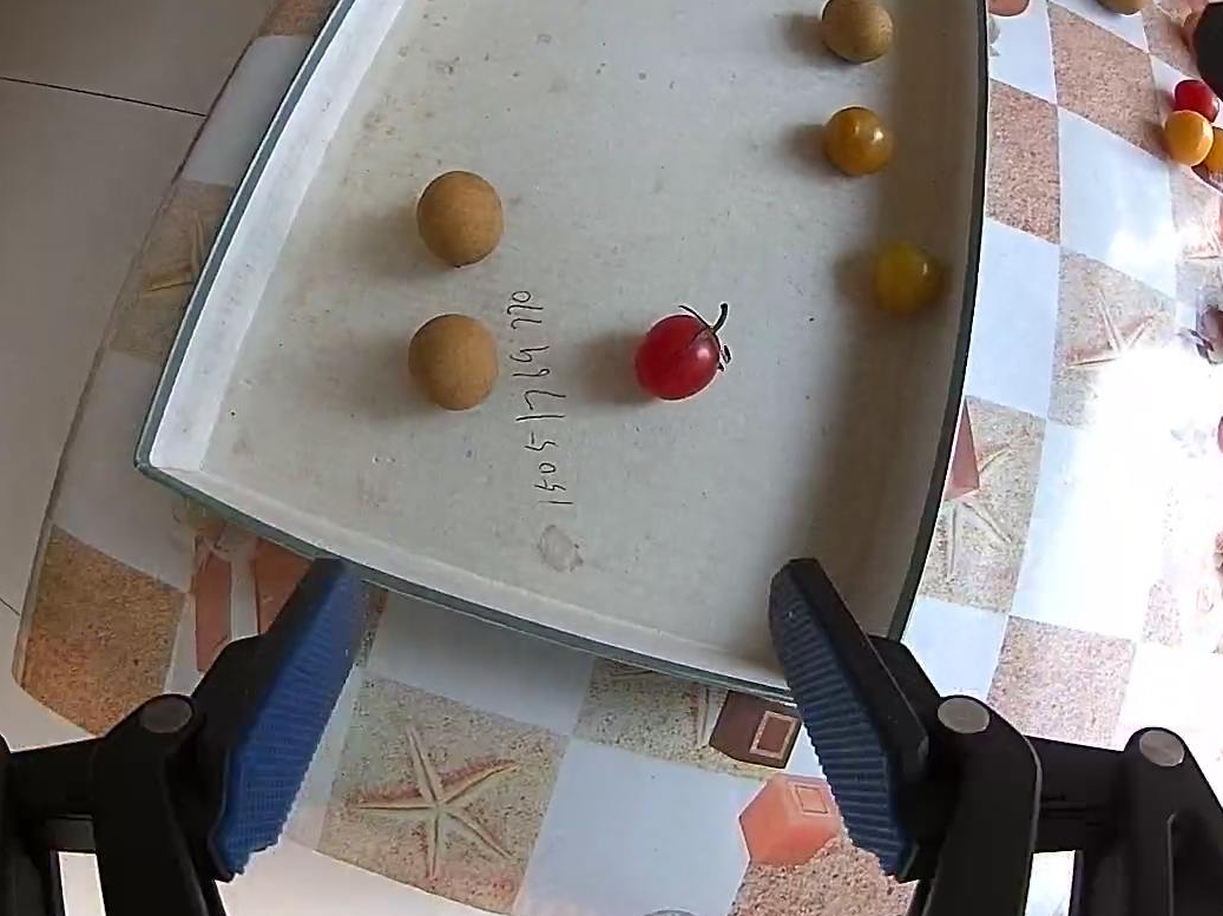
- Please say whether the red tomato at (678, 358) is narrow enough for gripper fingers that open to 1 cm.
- Nope
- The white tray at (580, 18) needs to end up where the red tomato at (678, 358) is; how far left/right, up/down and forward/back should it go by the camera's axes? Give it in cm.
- 2.5 cm right, 12.5 cm down, 4.7 cm back
